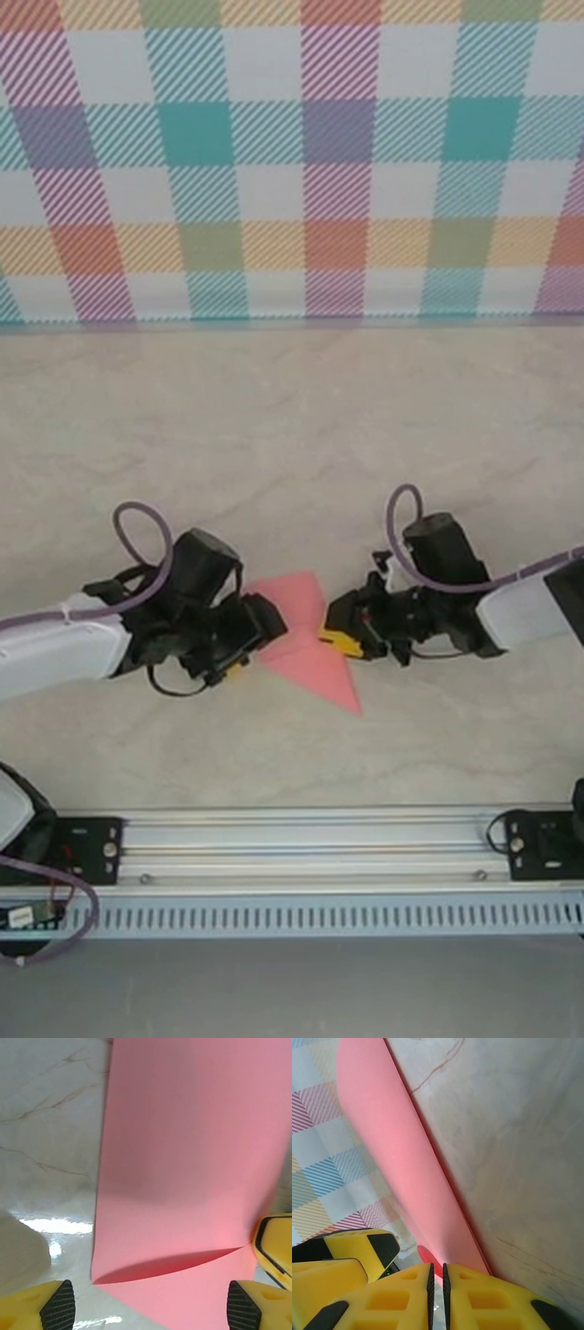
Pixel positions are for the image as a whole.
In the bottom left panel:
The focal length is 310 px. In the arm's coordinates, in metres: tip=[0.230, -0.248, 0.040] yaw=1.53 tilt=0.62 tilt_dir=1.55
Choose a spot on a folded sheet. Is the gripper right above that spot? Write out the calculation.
Folded sheet: at (199, 1148)
Where the gripper would land: (109, 1254)
Offset right in the image ≈ 0.040 m
Offset up in the image ≈ 0.033 m
Image right, in the arm's axes = (cos(yaw), sin(yaw)) = (cos(1.53), sin(1.53)) = (0.041, 0.999)
Image up, in the arm's axes = (-sin(yaw), cos(yaw)) = (-0.999, 0.041)
Move = offset right · image right + offset up · image up = 0.040 · (0.041, 0.999) + 0.033 · (-0.999, 0.041) = (-0.031, 0.041) m
Target = tip + move = (0.230, -0.248) + (-0.031, 0.041) = (0.199, -0.207) m
Length of the move = √((-0.031)² + 0.041²) = 0.051 m
Lined up (within 0.02 m)? 0.051 ≥ 0.02, so no
